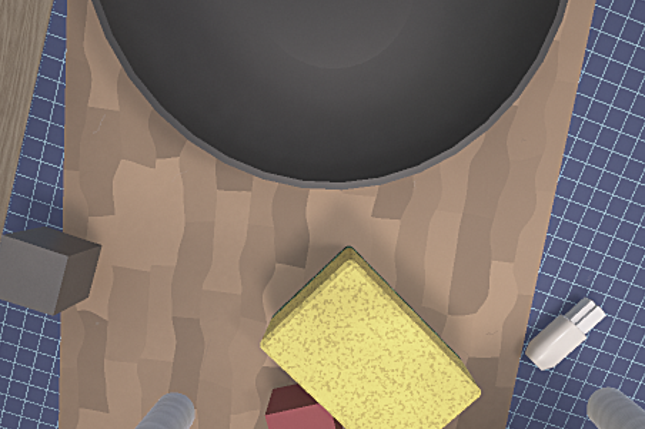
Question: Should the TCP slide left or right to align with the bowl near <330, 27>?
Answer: left

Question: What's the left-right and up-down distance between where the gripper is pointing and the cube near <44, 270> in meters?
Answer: 0.149 m left and 0.018 m up

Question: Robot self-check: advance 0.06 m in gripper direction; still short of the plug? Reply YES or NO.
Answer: YES

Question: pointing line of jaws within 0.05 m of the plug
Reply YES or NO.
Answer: NO

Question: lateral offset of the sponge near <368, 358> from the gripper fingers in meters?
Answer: 0.002 m left

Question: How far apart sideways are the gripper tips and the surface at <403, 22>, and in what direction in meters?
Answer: 0.014 m right

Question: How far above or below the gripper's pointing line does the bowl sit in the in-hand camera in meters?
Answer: 0.129 m up

